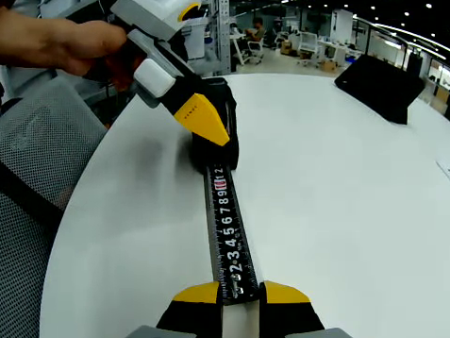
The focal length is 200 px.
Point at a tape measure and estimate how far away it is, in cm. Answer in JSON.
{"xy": [230, 250], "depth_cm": 12.4}
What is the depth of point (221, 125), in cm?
16.0
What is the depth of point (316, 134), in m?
0.266
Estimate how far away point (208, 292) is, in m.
0.087
